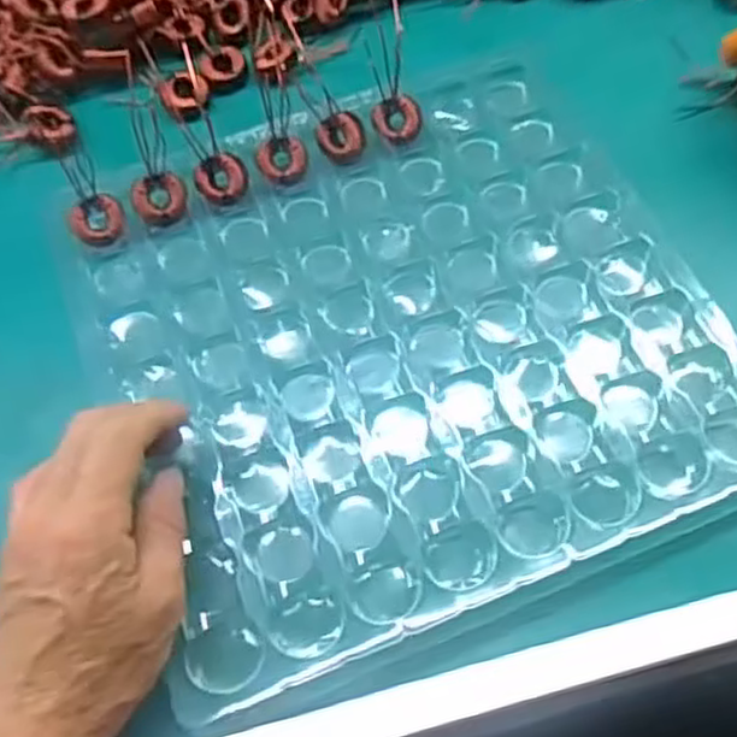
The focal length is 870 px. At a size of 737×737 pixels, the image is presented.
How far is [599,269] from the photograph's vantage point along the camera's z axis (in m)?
0.440

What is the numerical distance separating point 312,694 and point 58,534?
0.380 ft

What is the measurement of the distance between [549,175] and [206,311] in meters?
0.197

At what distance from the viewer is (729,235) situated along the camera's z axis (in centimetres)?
49.8

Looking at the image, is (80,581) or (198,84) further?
(198,84)

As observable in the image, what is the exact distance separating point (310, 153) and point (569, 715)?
395 millimetres

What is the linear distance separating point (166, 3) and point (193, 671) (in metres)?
0.381

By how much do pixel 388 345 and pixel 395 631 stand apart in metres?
0.142

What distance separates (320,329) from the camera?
1.438 ft

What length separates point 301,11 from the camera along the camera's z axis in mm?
539

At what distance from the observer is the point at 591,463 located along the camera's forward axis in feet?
1.244

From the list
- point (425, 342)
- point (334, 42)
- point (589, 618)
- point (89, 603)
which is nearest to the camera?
point (89, 603)

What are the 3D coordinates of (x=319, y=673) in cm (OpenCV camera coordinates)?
(-1.9, 12.0, 34.5)

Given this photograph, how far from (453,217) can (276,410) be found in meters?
0.145

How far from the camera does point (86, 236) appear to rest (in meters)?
0.462

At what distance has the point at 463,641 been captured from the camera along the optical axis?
370 millimetres

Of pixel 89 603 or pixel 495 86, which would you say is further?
pixel 495 86

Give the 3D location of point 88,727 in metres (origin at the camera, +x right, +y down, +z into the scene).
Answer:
(-0.100, 0.129, 0.322)

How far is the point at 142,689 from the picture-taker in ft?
1.096

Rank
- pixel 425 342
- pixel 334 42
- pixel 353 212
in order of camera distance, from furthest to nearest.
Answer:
pixel 334 42 → pixel 353 212 → pixel 425 342

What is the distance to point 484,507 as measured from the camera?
0.374 meters

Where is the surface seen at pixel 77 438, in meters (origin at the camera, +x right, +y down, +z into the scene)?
(-0.114, 0.028, 0.351)

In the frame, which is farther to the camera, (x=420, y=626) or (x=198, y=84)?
(x=198, y=84)
